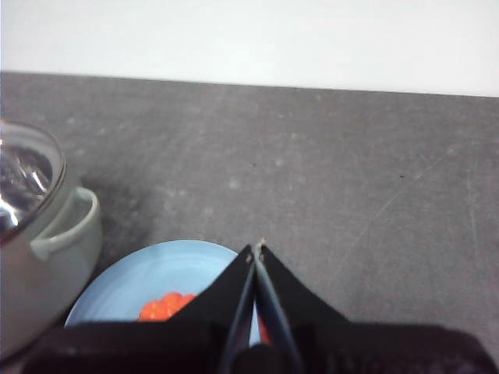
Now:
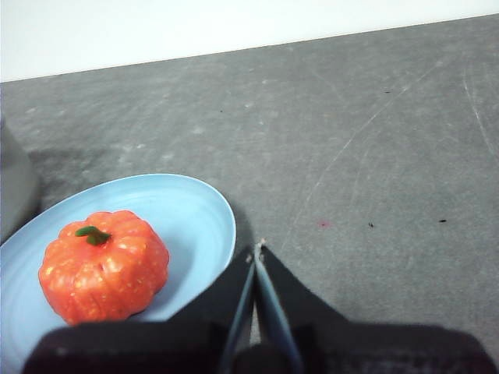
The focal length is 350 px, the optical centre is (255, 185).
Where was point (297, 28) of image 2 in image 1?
[326, 76]
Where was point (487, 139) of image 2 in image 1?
[478, 252]
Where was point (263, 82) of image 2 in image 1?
[292, 136]
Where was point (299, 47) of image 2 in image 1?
[325, 97]
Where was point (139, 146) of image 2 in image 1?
[181, 192]
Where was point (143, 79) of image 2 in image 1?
[178, 104]
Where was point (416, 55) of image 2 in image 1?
[431, 136]
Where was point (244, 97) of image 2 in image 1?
[275, 152]
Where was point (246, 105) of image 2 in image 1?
[277, 163]
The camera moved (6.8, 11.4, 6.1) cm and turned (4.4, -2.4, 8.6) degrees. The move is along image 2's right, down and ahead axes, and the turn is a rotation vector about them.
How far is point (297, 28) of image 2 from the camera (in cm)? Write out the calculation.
Same point in image 1: (326, 76)
Lens distortion: small
With the camera's turn undone = (326, 76) rotated by (-4.4, 2.4, -8.6) degrees = (325, 94)
Shift in y = 94 − 28 = 66 px
Pixels from centre = 94 − 185 = -91 px
Depth = (focal length × move down − pixels from centre × move ahead) ÷ shift = (350 × 11.4 − (-91) × 6.1) ÷ 66 = (3990 − (-555.1)) ÷ 66 = 4545.1 ÷ 66 = 68.9 cm
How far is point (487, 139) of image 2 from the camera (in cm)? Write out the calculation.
Same point in image 1: (478, 252)
Lens distortion: small
With the camera's turn undone = (478, 252) rotated by (-4.4, 2.4, -8.6) degrees = (513, 246)
Shift in y = 246 − 139 = 107 px
Pixels from centre = 246 − 185 = 61 px
Depth = (focal length × move down − pixels from centre × move ahead) ÷ shift = (350 × 11.4 − 61 × 6.1) ÷ 107 = (3990 − 372.1) ÷ 107 = 3617.9 ÷ 107 = 33.8 cm
